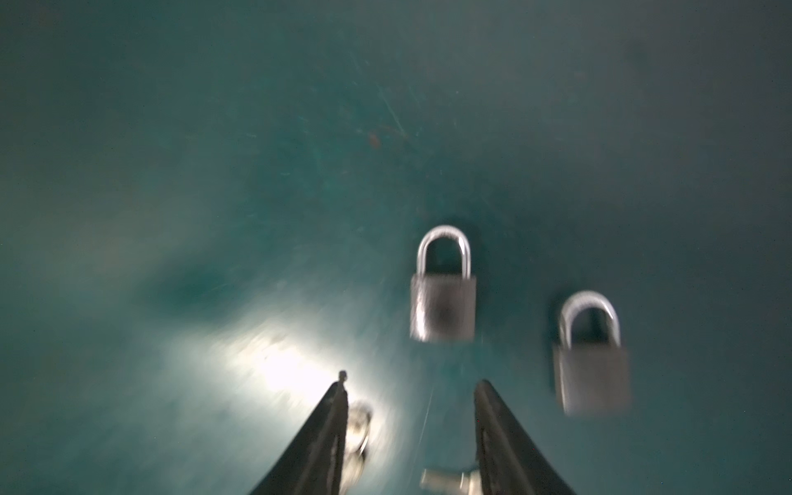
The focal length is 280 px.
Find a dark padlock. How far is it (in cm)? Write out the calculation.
Location: (442, 308)
Edges: (410, 283), (476, 284)
Size in pixels = √((476 - 410)² + (284 - 283)²) = 66 px
True size ≈ 3.2 cm
Depth = focal length × true size / size in pixels = 280 × 3.2 / 66 = 13.6 cm
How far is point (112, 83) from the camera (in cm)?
15.4
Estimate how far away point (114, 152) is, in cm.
15.5
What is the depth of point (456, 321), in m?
0.137
